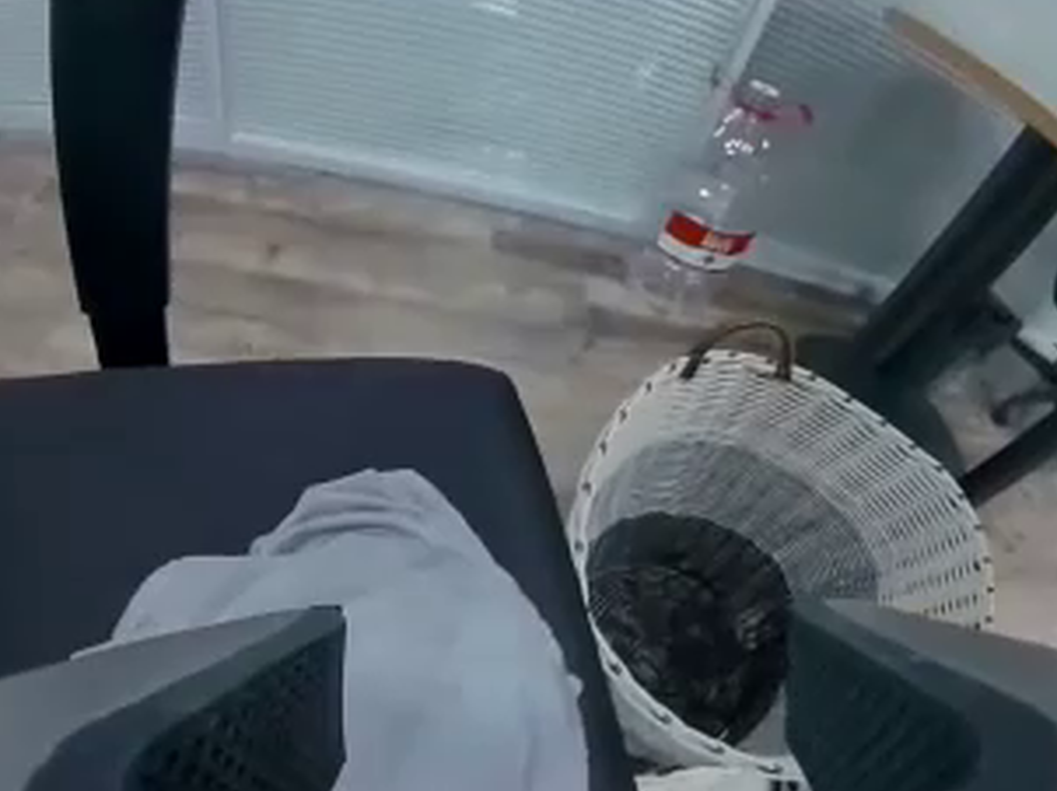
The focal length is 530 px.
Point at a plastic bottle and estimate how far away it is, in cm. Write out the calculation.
Pixel: (701, 239)
Opposite edges: (662, 309), (782, 99)
Size in pixels = sqrt((782 - 662)^2 + (309 - 99)^2) = 242 px
Physical size: about 50.7 cm
Distance from the camera = focal length * physical size / size in pixels = 530 * 50.7 / 242 = 111.0 cm
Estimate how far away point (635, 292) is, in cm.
121.7
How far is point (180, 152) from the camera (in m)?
1.089
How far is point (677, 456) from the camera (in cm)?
62.3
